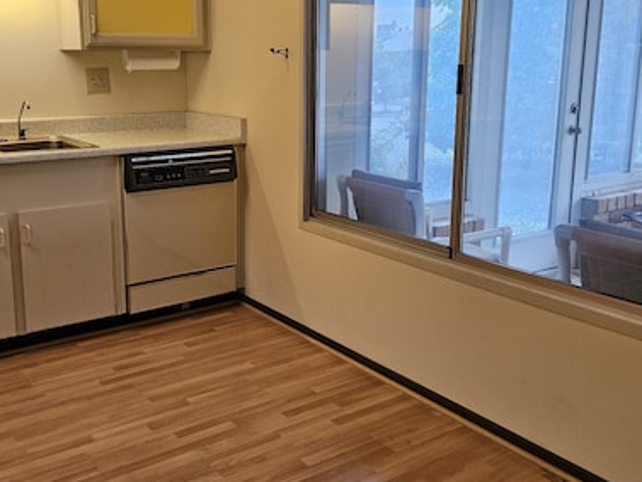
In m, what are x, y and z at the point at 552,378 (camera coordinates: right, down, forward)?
(0.74, 0.44, 2.32)

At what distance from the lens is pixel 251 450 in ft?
7.87

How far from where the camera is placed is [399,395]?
2.82 meters

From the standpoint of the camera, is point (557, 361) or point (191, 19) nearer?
point (557, 361)

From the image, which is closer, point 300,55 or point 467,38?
point 467,38

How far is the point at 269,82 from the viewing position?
3323 millimetres

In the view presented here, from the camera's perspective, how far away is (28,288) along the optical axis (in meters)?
3.04

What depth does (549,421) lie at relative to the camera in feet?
7.74

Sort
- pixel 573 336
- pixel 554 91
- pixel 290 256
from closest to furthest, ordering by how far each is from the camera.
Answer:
pixel 573 336 < pixel 554 91 < pixel 290 256

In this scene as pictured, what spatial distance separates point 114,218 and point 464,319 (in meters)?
1.69

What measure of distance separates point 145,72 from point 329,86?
1.24 metres

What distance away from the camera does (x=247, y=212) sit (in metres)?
3.68

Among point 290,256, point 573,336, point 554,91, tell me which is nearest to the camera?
point 573,336

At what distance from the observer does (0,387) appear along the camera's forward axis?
2778mm

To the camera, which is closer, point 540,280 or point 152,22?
point 540,280

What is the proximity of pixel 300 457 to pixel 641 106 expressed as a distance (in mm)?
1703

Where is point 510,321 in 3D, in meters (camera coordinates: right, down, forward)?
(0.63, 0.27, 2.41)

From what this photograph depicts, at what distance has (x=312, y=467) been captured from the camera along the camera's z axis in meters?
2.32

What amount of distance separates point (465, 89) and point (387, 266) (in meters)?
0.79

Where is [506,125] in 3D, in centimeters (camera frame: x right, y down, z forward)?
(73, -46, 277)

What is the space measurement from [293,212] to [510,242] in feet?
3.64

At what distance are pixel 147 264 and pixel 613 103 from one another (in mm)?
2195

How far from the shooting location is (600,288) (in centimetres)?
222
